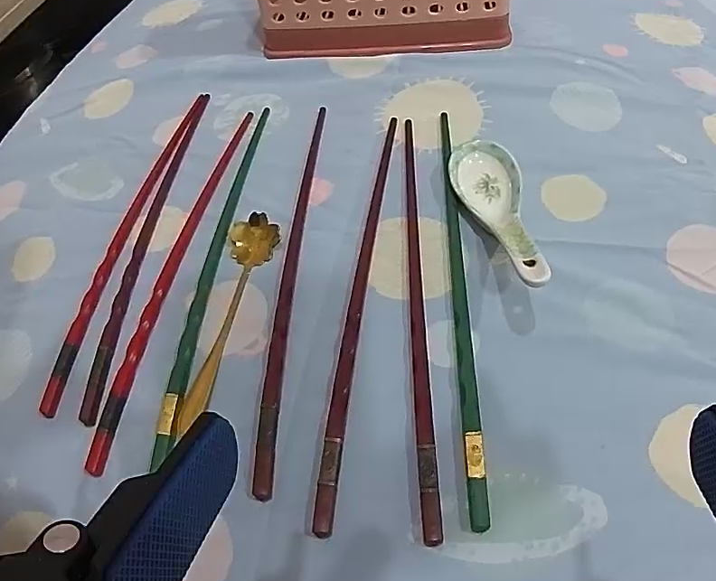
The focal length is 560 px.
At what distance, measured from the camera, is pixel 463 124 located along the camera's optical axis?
324 mm

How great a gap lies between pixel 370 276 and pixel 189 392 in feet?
0.336

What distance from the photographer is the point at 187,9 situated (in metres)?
0.476

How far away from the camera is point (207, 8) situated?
468 mm

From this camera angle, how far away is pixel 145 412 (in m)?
0.244

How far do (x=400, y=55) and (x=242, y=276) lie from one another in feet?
0.656

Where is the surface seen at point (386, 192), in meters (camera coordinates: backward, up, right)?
(-0.301, 0.053, 0.015)

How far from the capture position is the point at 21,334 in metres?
0.279

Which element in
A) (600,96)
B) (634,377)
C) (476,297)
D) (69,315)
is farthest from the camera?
(600,96)

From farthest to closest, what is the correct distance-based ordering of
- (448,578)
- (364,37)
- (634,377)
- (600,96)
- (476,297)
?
(364,37)
(600,96)
(476,297)
(634,377)
(448,578)

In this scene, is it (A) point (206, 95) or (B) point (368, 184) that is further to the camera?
(A) point (206, 95)

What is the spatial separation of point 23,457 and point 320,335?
0.549 ft

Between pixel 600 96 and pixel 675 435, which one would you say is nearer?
pixel 675 435

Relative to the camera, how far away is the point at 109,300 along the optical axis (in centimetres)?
28.3

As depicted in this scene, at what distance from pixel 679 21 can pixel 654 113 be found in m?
0.159

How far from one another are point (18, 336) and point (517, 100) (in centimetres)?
33.5

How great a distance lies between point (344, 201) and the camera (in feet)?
0.987

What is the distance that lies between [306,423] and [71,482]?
119 mm

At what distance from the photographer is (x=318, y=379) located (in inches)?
9.57

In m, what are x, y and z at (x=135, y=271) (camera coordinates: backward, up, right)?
(-0.292, 0.009, -0.124)

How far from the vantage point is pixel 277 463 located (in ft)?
0.732

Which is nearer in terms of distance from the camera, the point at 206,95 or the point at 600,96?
the point at 600,96

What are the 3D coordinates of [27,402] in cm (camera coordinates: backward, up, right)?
(-25.4, -5.9, -17.6)
